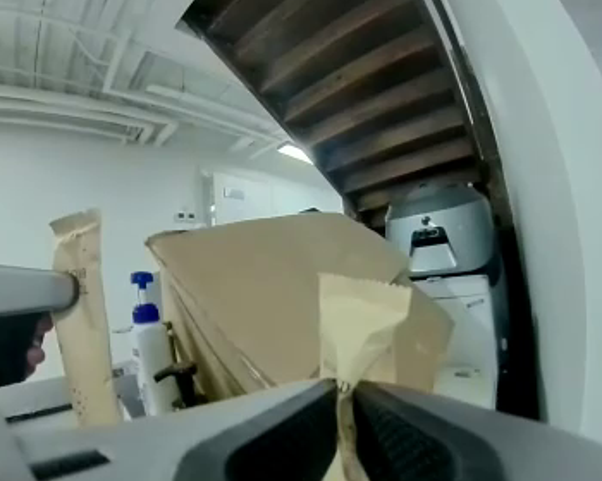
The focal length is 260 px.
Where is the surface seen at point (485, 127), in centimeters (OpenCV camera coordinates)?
(140.5, -92.3, 162.9)

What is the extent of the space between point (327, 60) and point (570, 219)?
169.0cm

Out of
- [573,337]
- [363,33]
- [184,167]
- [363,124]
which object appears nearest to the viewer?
[573,337]

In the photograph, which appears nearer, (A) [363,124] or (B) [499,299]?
(B) [499,299]

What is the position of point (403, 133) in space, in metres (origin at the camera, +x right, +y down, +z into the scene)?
(0.711, -0.791, 1.706)

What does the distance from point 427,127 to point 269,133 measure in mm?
1707

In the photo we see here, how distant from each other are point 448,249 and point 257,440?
1110 millimetres

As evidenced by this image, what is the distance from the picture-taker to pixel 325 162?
7.156 ft

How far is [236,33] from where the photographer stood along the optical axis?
58.86 inches

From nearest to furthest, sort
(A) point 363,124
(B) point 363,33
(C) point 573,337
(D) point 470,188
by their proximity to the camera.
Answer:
(C) point 573,337 → (D) point 470,188 → (B) point 363,33 → (A) point 363,124

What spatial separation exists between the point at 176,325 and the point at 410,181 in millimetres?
2119

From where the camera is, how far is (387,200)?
88.13 inches

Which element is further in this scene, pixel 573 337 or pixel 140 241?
pixel 140 241

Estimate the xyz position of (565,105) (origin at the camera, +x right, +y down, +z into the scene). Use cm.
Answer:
(32.3, -18.3, 20.6)

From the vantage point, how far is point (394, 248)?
68.3cm

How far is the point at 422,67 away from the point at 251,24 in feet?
3.640

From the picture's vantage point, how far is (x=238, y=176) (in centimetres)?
309.6

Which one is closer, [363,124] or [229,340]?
[229,340]

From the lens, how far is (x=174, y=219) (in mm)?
2583

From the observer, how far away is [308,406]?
82mm

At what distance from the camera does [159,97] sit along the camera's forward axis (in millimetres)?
1930

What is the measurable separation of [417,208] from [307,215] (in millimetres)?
714

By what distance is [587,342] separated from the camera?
184mm
